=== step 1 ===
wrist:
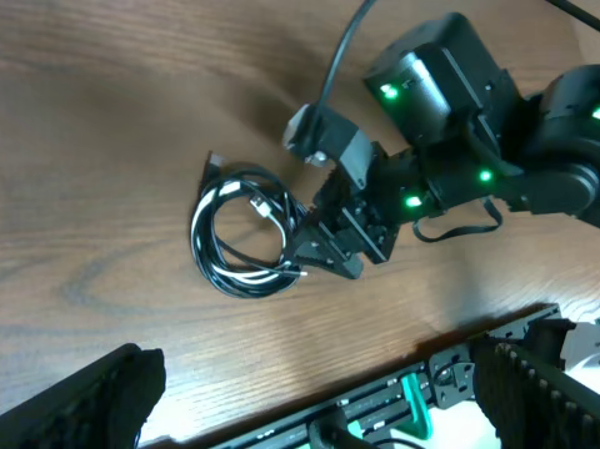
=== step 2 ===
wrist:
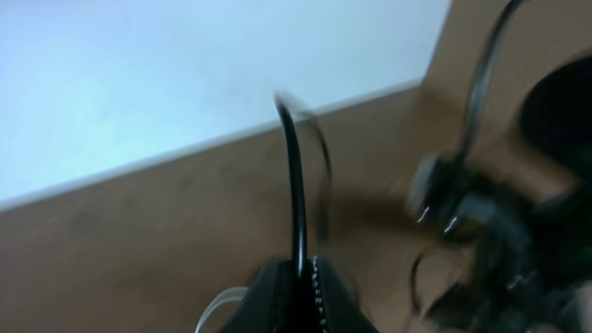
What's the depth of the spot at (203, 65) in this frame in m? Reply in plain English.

Somewhere near 0.615 meters.

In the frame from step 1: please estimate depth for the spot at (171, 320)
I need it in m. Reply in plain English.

Its depth is about 0.411 meters.

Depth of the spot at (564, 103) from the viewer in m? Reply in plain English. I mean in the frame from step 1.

Approximately 0.232 meters.

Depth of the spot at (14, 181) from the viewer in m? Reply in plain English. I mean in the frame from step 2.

It's 0.552 meters away.

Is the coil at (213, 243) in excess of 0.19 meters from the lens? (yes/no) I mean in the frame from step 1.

yes

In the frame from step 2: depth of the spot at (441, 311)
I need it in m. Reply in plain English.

That's 0.224 meters.

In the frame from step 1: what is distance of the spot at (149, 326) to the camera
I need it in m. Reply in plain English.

I'd estimate 0.402 meters.

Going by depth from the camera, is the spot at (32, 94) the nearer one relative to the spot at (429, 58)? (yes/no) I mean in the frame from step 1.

no

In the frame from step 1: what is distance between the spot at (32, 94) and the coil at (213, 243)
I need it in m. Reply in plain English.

Close to 0.220 meters.

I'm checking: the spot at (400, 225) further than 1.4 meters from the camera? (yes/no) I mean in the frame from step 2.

no

